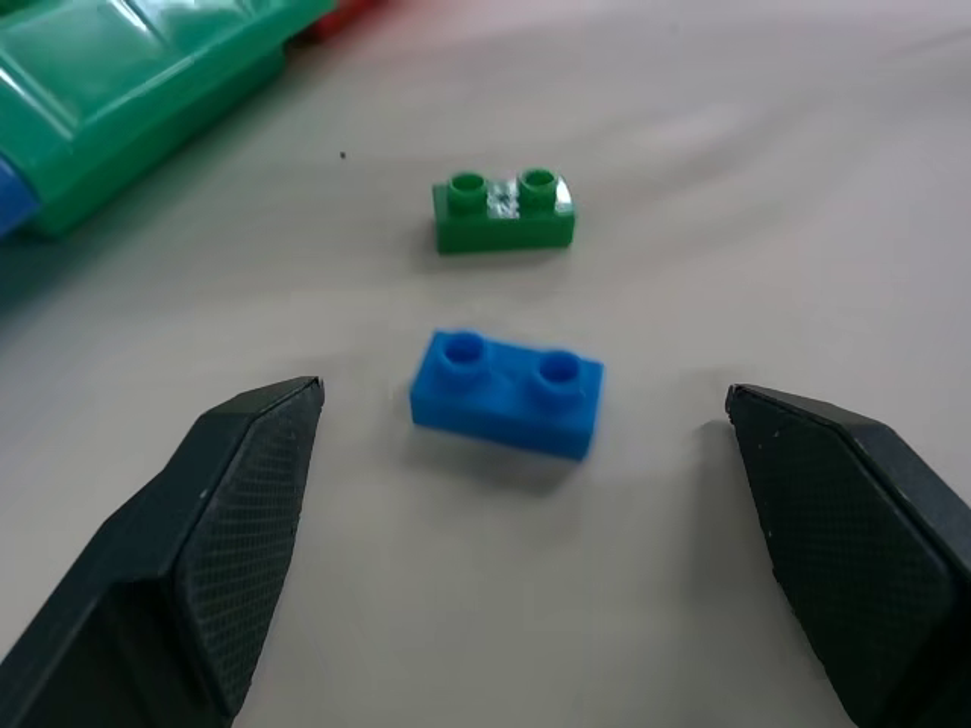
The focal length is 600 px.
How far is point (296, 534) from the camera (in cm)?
9.5
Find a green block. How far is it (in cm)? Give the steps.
Pixel: (504, 211)
Edge pixels: (435, 214), (574, 207)
Span in pixels = √((574 − 435)² + (214 − 207)²) = 139 px
Physical span ≈ 3.2 cm
Distance = focal length × physical span / span in pixels = 600 × 3.2 / 139 = 13.8 cm
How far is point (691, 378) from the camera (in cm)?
11.6
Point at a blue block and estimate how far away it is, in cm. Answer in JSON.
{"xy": [507, 393], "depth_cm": 10.3}
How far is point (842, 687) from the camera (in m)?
0.070
